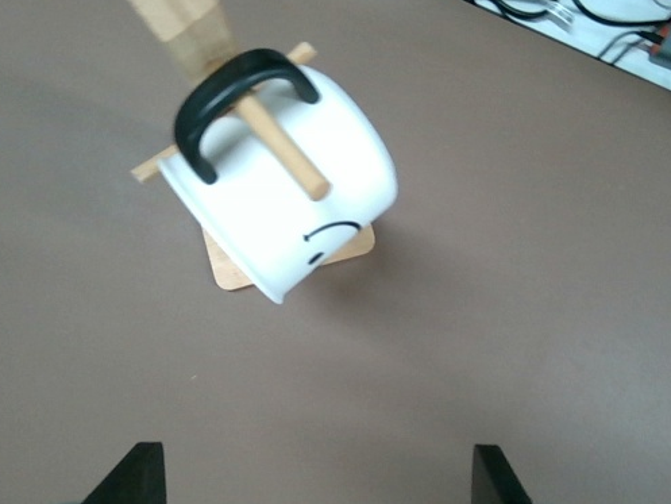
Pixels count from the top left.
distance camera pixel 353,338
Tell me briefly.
0.516 metres, roughly.
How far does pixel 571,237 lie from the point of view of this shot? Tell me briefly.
Approximately 0.524 metres.
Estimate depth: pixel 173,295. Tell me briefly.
Pixel 173,295 sits about 0.522 metres away.
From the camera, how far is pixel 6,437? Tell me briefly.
Roughly 0.508 metres from the viewpoint.
